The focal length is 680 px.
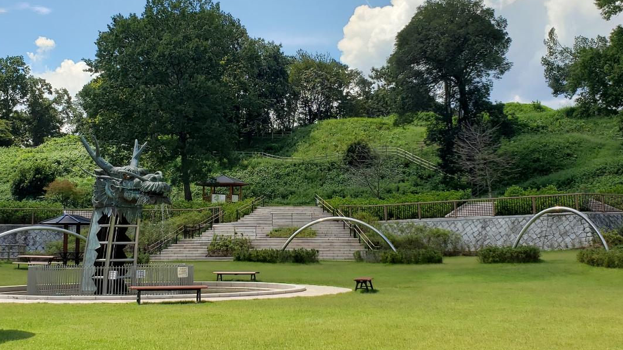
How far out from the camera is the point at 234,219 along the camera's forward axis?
37.9 m

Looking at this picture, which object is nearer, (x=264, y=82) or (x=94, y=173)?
(x=94, y=173)

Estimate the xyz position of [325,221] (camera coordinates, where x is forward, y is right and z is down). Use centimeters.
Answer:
(3577, 71, 239)

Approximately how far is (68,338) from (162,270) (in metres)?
8.52

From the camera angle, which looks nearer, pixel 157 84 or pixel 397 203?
pixel 397 203

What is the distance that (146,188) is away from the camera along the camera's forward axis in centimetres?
1796

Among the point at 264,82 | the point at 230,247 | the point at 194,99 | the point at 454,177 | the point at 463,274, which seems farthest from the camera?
the point at 264,82

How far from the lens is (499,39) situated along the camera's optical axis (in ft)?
170

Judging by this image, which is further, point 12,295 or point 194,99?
point 194,99

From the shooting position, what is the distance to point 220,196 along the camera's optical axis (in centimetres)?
4912

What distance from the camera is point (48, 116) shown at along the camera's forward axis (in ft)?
252

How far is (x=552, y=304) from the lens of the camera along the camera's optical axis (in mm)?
15195

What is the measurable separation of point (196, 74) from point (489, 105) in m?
23.1

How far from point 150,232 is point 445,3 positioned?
31.7 meters

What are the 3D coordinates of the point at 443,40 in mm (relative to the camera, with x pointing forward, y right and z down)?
(50534, 9876, -10170)

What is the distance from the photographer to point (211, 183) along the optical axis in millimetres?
46007

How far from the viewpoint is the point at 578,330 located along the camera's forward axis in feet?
36.9

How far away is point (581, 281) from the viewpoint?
2081 cm

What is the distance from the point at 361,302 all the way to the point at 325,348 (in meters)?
6.35

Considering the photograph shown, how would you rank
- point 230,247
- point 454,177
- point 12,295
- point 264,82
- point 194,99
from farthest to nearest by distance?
point 264,82 > point 454,177 > point 194,99 > point 230,247 > point 12,295

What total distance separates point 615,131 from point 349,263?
3708cm

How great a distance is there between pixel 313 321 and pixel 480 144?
3593 cm

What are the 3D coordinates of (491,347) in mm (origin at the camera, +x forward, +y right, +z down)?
(9564, 2434, 2331)
